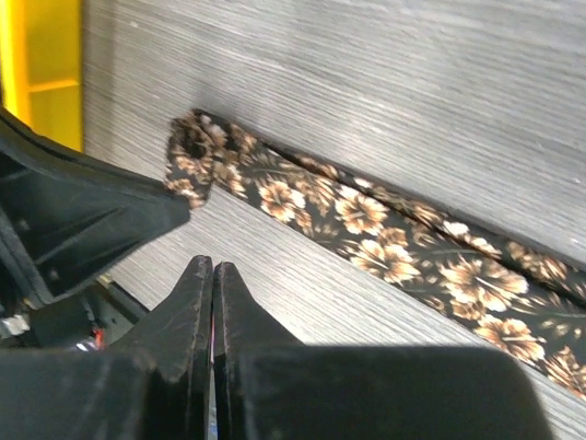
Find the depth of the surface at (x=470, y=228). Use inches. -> around 8.2 in
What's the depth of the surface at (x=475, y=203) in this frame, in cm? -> around 21.0 cm
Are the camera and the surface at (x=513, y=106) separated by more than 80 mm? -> yes
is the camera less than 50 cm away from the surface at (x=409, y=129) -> yes
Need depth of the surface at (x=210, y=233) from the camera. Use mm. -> around 307 mm
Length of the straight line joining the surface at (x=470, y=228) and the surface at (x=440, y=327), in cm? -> around 5.8 cm
